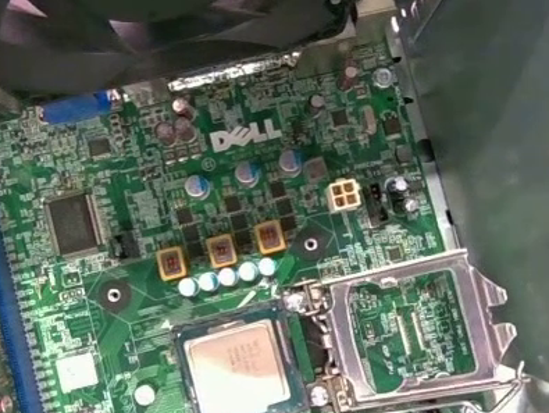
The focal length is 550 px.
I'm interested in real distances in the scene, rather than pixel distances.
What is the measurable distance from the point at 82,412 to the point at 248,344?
0.065m

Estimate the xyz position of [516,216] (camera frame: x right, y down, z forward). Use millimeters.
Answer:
(74, 3, 164)

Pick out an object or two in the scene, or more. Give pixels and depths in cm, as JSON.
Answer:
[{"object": "cpu", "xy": [239, 371], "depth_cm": 19.5}]

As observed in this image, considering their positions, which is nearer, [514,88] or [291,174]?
[514,88]

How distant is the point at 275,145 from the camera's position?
21.2 cm

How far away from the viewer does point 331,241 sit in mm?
208

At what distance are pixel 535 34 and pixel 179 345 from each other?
15.0 centimetres

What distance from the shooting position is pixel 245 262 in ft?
0.671

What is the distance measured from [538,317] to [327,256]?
77 mm

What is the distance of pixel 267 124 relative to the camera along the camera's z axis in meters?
0.213

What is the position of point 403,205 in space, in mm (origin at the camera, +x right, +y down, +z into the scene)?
(48, 0, 202)

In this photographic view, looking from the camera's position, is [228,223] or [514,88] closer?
[514,88]

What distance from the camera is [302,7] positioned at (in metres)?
0.150

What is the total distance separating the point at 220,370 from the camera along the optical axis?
195mm

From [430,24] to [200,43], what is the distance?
8.6 centimetres

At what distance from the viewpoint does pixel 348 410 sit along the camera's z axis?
198 mm

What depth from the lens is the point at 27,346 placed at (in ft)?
0.653
